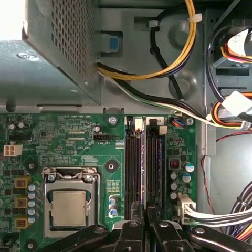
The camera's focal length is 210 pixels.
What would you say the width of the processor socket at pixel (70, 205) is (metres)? 0.032 metres
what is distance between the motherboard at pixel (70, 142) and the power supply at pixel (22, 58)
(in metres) 0.134 metres
